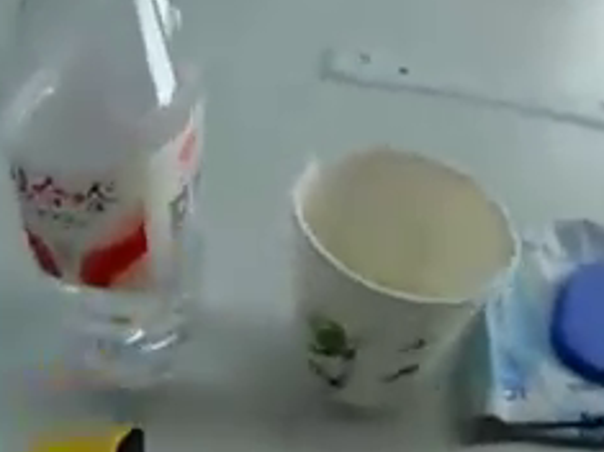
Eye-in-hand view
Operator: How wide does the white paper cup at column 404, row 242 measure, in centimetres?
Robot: 6.6 cm or so.
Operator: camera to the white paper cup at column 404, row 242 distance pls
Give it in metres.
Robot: That's 0.205 m.
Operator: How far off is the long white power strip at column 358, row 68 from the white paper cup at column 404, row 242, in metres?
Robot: About 0.250 m.
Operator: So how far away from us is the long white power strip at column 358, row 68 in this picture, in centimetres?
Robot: Maybe 42.3 cm.
